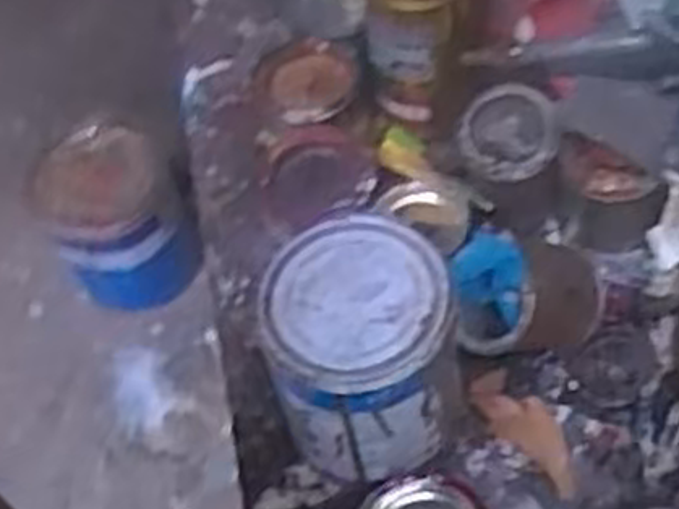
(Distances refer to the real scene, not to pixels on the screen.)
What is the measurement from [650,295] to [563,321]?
0.08 m

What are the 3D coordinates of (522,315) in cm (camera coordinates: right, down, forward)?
(10.3, 3.4, 67.2)

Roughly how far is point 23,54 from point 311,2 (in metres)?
1.06

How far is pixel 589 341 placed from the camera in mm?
725

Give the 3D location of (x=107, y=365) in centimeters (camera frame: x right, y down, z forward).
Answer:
(-28.6, 13.9, 159.0)

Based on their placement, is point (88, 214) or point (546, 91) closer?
point (546, 91)

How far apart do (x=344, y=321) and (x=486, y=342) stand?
10.6cm

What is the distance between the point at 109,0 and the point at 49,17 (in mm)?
118

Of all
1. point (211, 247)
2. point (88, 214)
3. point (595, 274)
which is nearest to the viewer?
point (595, 274)

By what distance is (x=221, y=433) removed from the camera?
4.893ft

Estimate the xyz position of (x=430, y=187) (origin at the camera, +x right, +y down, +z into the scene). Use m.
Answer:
(0.056, -0.042, 0.743)

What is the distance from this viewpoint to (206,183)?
2.787 feet

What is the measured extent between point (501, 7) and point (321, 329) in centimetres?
30.0

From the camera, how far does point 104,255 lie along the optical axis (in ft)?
4.93

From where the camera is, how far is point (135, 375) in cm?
156.7

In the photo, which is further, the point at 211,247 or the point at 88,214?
the point at 88,214

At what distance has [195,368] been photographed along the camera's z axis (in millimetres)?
1570

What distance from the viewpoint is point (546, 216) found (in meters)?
0.77

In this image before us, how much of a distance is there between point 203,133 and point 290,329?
0.28m

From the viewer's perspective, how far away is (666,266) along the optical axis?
72.0 cm

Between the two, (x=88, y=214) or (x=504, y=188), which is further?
(x=88, y=214)

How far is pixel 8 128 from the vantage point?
1.76 m

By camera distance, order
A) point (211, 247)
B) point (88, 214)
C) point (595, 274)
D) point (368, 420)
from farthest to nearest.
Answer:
point (88, 214), point (211, 247), point (595, 274), point (368, 420)
